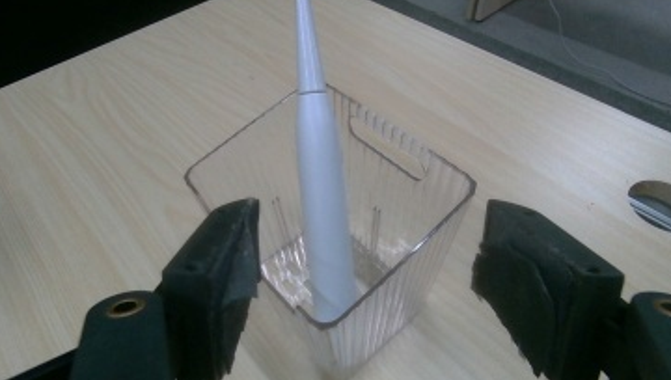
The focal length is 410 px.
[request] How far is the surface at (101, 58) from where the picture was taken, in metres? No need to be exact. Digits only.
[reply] 0.46
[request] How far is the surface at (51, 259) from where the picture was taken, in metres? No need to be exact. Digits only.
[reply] 0.29
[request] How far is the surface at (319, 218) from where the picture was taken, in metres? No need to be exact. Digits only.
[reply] 0.21
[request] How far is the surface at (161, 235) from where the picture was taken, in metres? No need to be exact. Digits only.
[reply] 0.30
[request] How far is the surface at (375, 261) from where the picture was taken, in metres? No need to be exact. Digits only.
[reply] 0.28
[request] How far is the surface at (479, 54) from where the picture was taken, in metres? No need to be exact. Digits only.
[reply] 0.43
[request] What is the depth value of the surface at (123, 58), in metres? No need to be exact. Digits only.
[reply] 0.46
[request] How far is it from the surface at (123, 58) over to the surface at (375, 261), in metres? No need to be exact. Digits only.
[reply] 0.38
